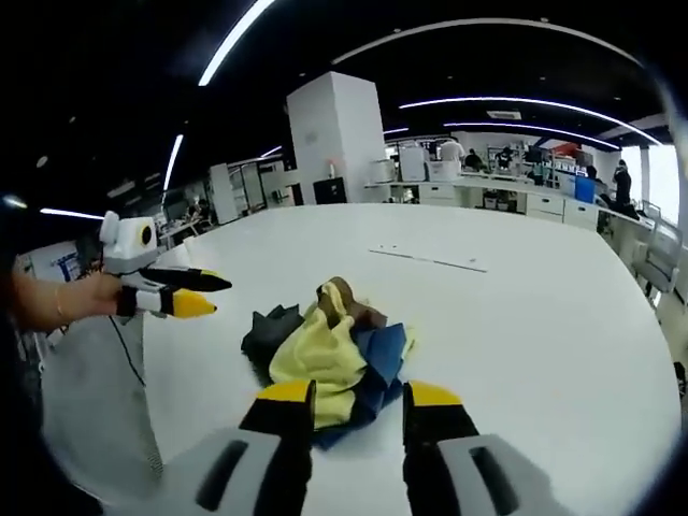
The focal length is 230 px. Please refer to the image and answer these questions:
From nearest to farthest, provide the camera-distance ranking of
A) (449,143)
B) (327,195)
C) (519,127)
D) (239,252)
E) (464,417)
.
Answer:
(464,417) → (239,252) → (327,195) → (449,143) → (519,127)

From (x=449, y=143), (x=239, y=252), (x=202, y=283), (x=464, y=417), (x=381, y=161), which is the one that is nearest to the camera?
(x=464, y=417)

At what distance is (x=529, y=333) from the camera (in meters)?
0.229

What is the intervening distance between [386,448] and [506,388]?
13.5 centimetres

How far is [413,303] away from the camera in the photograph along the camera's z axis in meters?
0.338

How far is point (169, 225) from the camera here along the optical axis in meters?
4.089

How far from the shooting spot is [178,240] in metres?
4.099

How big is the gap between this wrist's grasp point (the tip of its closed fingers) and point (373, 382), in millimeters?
58

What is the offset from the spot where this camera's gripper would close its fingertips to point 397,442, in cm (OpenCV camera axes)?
(2.5, 8.6, 2.5)

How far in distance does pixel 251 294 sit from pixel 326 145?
2.819 meters

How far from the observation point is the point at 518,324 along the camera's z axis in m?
0.250

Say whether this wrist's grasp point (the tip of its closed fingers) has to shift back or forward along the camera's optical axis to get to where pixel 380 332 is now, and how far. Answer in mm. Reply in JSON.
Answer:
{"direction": "forward", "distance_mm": 79}

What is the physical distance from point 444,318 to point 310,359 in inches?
7.66

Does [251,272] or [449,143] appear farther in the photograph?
[449,143]

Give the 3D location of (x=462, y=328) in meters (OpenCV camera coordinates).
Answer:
(0.142, 0.069, 0.270)

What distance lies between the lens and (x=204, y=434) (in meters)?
0.157

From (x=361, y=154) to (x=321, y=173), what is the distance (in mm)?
605

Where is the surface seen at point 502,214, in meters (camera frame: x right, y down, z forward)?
(0.616, -0.257, 0.776)

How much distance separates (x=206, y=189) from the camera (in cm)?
524.4

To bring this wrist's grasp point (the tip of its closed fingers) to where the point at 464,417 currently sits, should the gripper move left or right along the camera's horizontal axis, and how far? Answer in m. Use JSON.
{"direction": "right", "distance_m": 0.031}

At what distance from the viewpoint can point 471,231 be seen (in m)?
0.614

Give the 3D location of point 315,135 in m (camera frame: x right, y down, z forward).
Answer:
(-0.537, -1.928, 2.661)

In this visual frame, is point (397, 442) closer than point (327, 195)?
Yes

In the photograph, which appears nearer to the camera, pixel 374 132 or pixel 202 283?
pixel 202 283

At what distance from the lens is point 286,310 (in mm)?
350

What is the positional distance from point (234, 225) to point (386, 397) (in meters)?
1.597

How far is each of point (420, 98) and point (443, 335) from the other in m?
5.500
